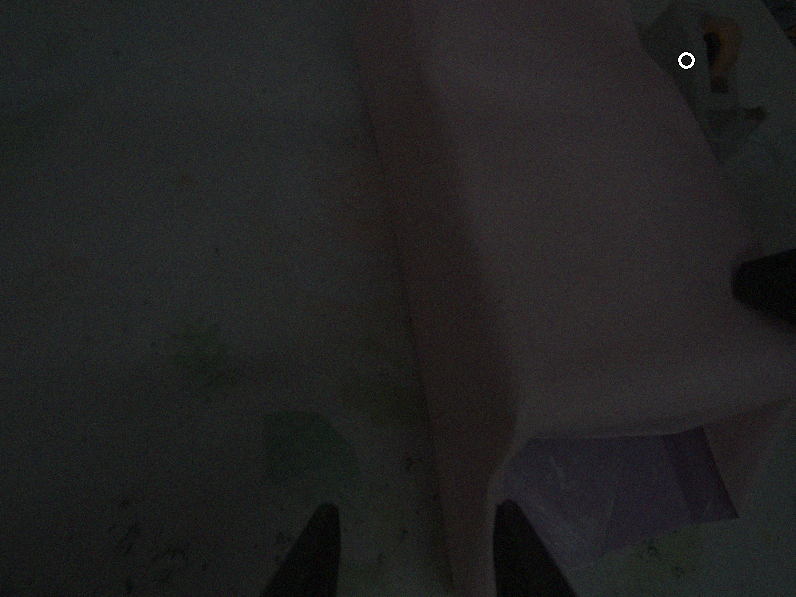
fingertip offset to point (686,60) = Right by 8.3 in; up by 3.8 in; forward by 11.7 in.
